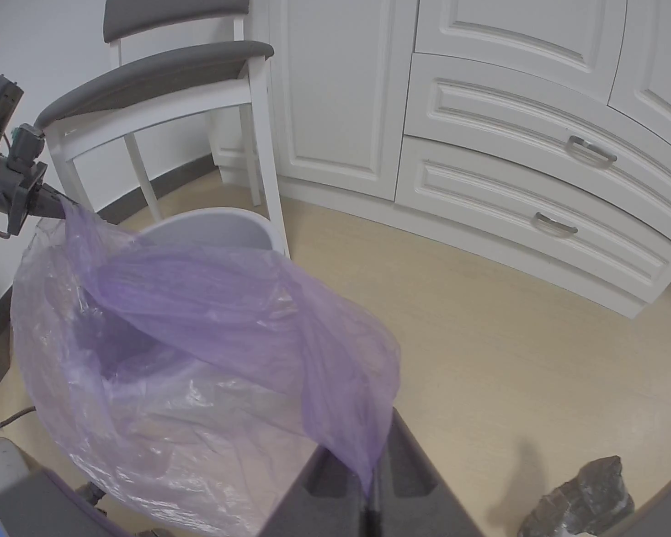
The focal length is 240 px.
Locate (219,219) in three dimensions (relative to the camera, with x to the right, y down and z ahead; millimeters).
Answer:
(-141, -60, 274)

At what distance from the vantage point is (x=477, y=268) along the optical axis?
0.537 m

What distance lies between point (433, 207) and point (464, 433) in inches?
19.72

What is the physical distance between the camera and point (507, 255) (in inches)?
20.45

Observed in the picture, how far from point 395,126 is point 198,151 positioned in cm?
101.8

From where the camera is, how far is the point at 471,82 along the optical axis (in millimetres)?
351

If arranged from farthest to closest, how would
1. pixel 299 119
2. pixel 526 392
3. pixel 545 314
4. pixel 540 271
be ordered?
pixel 299 119, pixel 540 271, pixel 545 314, pixel 526 392

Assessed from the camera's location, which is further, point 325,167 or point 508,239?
point 325,167

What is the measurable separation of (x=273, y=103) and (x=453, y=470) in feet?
3.014

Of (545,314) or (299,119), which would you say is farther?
(299,119)

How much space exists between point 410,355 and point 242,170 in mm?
888

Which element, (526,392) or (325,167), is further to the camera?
(325,167)

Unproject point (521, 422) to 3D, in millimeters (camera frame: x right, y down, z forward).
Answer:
(289, 242, 259)

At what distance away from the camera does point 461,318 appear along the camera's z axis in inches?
16.68

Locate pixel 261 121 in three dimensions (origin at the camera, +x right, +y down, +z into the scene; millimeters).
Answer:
(-123, -235, 344)

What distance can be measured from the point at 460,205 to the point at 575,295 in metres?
0.415

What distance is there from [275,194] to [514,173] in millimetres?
495

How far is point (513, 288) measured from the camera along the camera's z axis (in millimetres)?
480

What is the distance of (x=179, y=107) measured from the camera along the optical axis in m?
0.278

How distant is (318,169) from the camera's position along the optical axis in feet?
2.242

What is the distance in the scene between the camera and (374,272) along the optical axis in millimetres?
535

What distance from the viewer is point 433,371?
1.140 ft

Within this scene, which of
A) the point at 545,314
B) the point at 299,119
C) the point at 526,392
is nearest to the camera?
the point at 526,392
